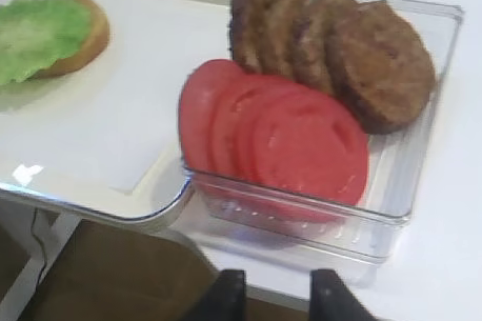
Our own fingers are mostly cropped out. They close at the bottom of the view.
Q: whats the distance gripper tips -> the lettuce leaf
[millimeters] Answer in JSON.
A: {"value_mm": 386}
